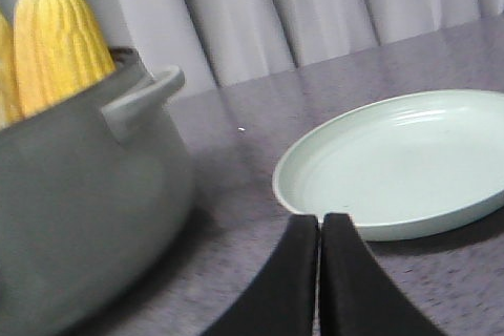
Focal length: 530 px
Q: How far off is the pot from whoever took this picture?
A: 31.2 centimeters
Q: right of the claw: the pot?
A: no
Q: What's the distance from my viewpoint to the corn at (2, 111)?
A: 41.9 centimeters
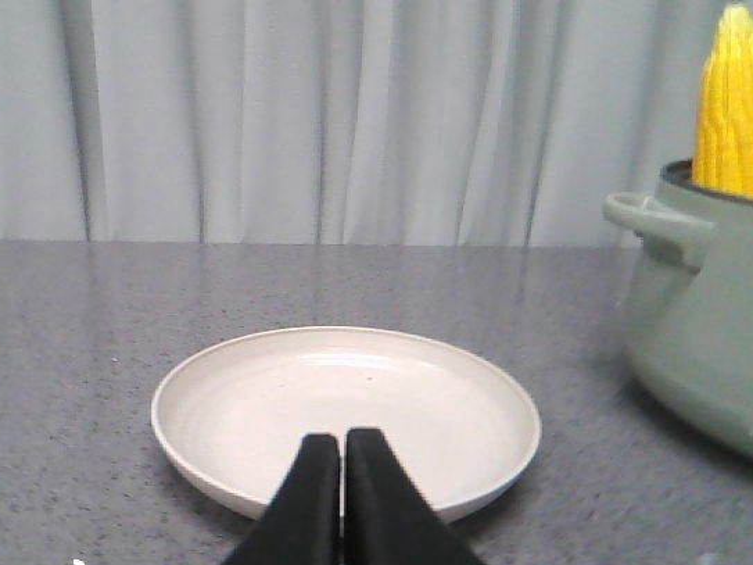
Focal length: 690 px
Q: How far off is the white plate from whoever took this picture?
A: 38.3 centimeters
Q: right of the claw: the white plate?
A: no
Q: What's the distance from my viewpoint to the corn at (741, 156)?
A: 38.4 centimeters
